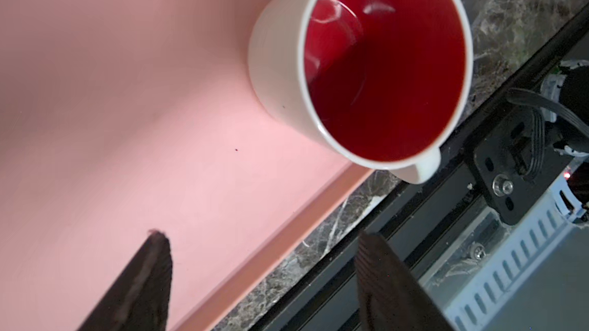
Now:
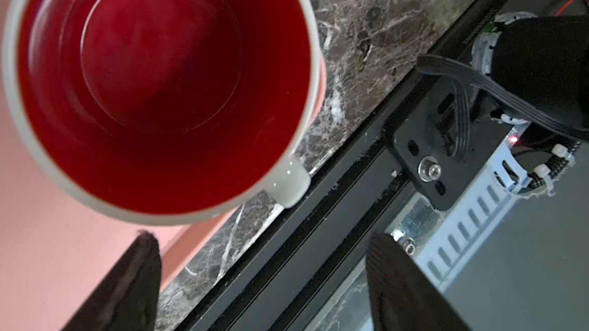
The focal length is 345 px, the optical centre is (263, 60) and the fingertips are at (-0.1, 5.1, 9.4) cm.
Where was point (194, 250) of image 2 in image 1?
[314, 225]
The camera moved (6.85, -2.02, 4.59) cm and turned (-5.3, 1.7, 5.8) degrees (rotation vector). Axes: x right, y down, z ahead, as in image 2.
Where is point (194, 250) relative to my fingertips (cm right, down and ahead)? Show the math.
In image 1: (314, 225)
Lens distortion: small
With the camera's turn undone = (314, 225) rotated by (5.3, -1.7, -5.8) degrees = (316, 182)
Disparity in x = 316 - 194 = 122 px
Pixels from centre = 316 - 263 = 53 px
Depth = (focal length · move right - pixels from centre · move ahead) / disparity = (345 · 6.85 - 53 · 4.59) / 122 = (2363.25 - 243.27) / 122 = 2119.98 / 122 = 17.4 cm
Right of the camera ≈ -3.5 cm
Down from the camera ≈ 9.0 cm
Offset = (right, down, depth) - fingertips = (-3.5, 9.0, 17.4) - (-0.1, 5.1, 9.4) = (-3.4, 3.9, 8.0) cm
Between the fingers? no
